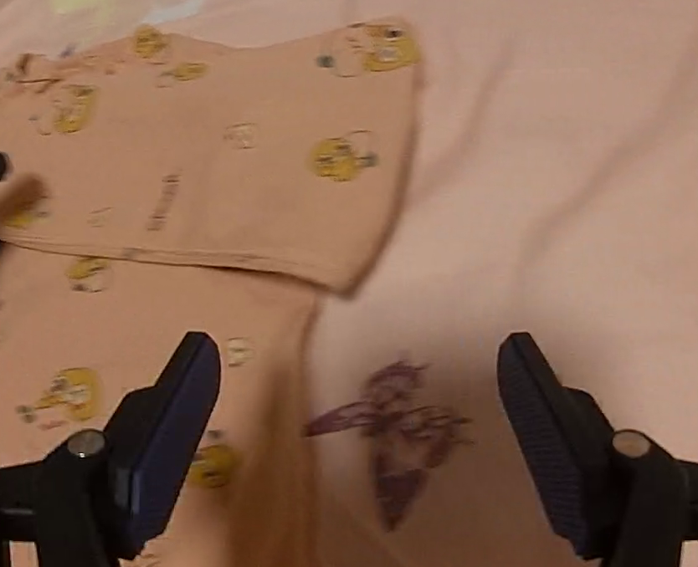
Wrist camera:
Point to the peach garment, then give the depth in millimetres. If it isn't there, say "absent".
(196, 158), 232 mm

Work out which of the point at (142, 265) and the point at (600, 355) is closer to the camera.
The point at (600, 355)

Give a pixel on the pink sheet, and its distance along the optical axis in millimetres. If it isn't there, say "absent".
(614, 133), 199 mm

Determine whether the point at (353, 10) is positioned farther from the camera than the point at (361, 536). Answer yes or no.
Yes

